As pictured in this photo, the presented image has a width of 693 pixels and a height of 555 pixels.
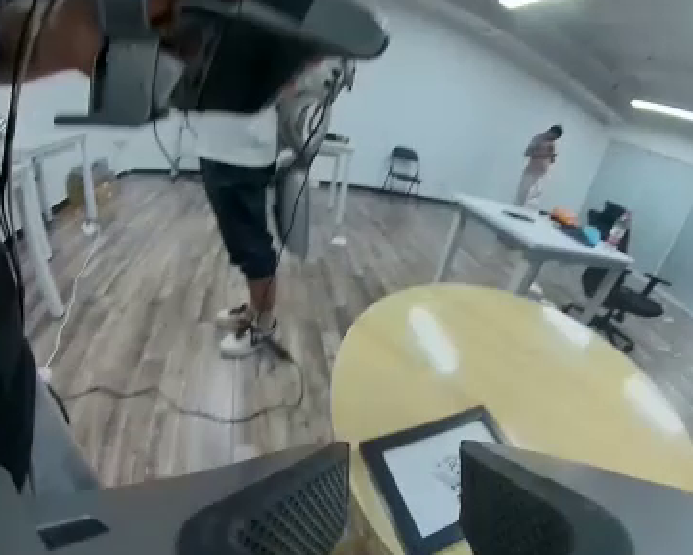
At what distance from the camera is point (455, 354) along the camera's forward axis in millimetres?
389

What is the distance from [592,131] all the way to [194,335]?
23.268 feet

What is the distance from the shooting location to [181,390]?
1055 mm

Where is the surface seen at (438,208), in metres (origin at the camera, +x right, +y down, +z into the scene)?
(1.430, -1.119, 4.413)

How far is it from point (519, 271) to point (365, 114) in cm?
375.1

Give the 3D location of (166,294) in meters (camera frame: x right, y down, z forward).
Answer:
(-1.009, 0.082, 1.546)

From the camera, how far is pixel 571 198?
16.473ft

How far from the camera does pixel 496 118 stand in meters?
4.105

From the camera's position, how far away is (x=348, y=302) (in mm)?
1752

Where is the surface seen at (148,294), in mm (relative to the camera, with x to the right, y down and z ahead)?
(-1105, 79, 1519)

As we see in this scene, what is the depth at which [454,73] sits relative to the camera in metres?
3.733

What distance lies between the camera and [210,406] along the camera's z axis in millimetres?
1021

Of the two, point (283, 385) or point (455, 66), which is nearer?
point (283, 385)

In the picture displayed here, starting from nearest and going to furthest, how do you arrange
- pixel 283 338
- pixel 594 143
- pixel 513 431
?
pixel 513 431
pixel 283 338
pixel 594 143

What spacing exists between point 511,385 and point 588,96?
6.203 meters

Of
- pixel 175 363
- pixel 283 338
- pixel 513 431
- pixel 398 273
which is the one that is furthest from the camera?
pixel 398 273

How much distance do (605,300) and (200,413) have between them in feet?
8.431

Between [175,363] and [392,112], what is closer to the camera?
[175,363]

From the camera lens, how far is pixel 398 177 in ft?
13.634

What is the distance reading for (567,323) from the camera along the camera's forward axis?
0.505 metres

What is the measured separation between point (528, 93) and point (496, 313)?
541.6 cm

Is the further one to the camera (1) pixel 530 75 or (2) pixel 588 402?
(1) pixel 530 75

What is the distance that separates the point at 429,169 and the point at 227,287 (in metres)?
3.843
